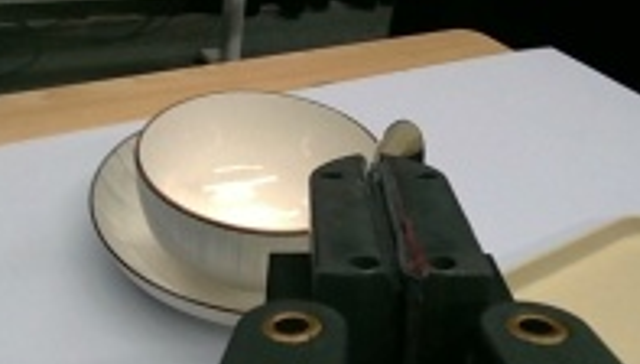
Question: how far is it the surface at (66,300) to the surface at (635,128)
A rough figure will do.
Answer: 46 cm.

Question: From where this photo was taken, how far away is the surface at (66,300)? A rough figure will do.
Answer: 33 cm.

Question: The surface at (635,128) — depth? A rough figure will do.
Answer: 57 cm.

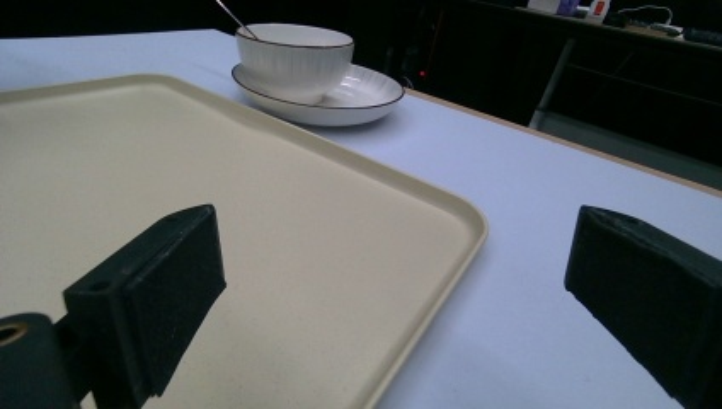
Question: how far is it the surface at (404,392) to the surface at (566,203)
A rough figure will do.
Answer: 22 cm.

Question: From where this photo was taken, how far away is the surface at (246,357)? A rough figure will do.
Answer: 15 cm.

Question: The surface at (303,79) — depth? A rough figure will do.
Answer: 34 cm.

